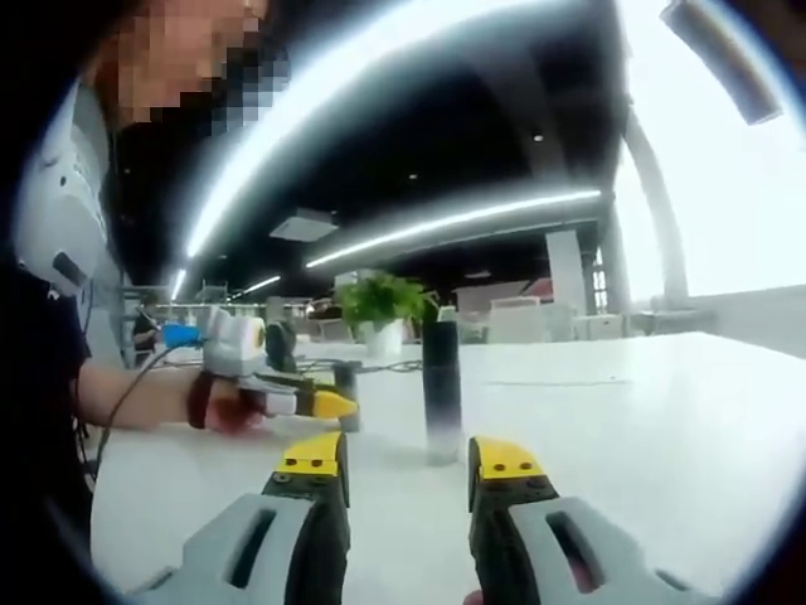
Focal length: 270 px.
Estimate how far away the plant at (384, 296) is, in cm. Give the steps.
Real size ≈ 18.1 cm
Edges: (379, 272), (391, 321)
Apparent size = √((391 - 379)² + (321 - 272)²) = 50 px
Distance from the camera = focal length × real size / apparent size = 270 × 18.1 / 50 = 97.7 cm
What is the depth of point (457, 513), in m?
0.129
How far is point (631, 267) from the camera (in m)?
2.831
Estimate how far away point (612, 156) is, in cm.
229.3
